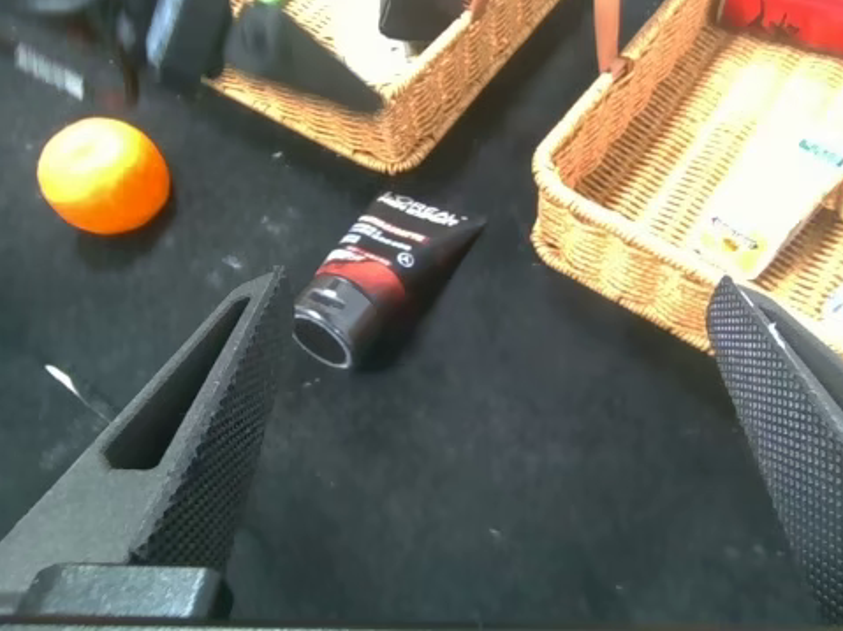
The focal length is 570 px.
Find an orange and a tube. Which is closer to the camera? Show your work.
Orange: pixel (102, 167), depth ≈ 35.6 cm
Tube: pixel (393, 261), depth ≈ 32.0 cm
Comparison: 32.0 < 35.6
Answer: tube
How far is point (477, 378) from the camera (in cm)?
31.8
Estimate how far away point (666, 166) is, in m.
0.365
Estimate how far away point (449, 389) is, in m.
0.317
